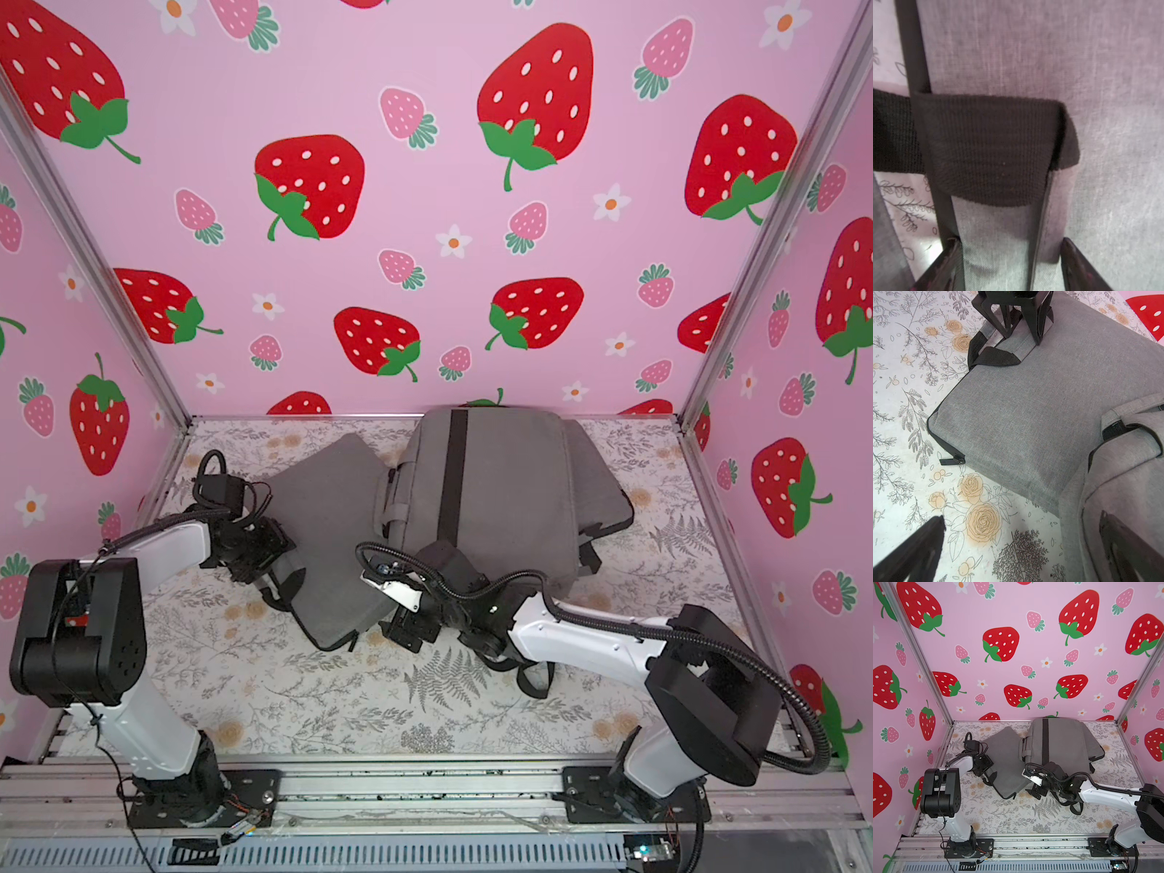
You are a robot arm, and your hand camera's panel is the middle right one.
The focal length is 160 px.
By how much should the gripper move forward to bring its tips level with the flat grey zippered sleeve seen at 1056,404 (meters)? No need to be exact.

0.15 metres.

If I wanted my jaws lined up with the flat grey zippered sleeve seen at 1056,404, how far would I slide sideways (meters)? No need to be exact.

Right: 0.05 metres.

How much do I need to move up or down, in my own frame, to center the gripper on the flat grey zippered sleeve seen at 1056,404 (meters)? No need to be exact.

Up: 0.02 metres.

